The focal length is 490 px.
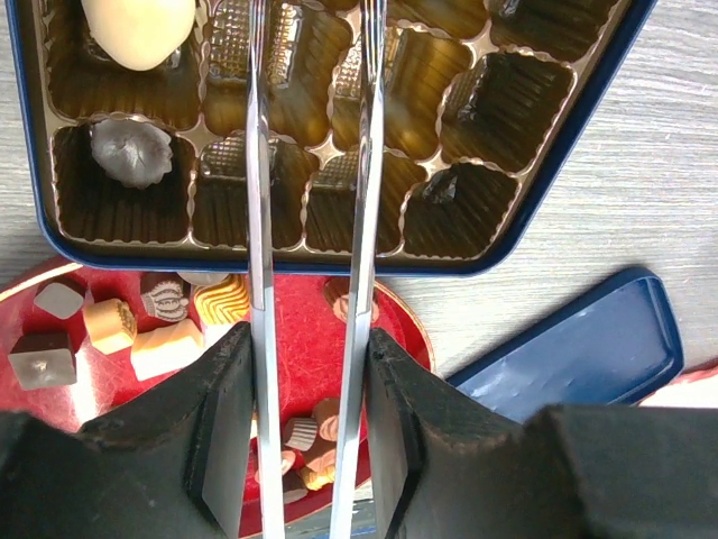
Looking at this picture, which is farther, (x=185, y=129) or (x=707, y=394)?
(x=707, y=394)

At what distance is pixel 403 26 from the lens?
0.156 m

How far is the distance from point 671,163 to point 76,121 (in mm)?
309

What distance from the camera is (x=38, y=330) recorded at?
0.230 meters

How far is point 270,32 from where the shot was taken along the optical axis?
17.9cm

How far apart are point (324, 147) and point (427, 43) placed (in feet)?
0.198

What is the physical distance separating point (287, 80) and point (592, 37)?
0.354 ft

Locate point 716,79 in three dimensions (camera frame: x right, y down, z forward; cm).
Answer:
(18.3, -9.8, 26.6)

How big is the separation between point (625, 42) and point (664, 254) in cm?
22.9

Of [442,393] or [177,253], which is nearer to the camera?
[442,393]

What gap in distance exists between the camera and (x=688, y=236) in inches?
13.64

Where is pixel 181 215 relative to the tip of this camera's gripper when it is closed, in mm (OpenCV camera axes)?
(-51, -39, 31)

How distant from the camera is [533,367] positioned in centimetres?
39.0

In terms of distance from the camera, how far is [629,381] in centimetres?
45.6

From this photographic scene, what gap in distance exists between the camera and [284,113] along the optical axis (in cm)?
17.8

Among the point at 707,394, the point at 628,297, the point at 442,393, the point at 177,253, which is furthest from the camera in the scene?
the point at 707,394

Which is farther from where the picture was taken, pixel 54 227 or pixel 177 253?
pixel 177 253

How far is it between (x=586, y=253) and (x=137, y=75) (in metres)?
0.282

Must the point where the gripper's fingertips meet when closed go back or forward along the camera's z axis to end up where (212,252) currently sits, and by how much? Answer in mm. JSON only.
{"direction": "forward", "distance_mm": 27}

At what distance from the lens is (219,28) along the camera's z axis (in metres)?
0.174

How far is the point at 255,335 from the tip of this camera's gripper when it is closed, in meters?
0.028

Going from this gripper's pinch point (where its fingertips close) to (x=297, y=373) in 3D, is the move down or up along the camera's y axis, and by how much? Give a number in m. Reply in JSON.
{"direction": "down", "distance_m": 0.049}

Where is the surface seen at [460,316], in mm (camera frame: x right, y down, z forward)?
(66, 31, 329)

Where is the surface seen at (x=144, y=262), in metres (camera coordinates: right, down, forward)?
(-0.076, -0.003, 0.165)

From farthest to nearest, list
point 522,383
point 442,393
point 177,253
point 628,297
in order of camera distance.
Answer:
point 522,383, point 628,297, point 177,253, point 442,393

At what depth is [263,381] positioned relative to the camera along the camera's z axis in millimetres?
125

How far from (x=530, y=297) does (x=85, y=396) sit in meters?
0.289
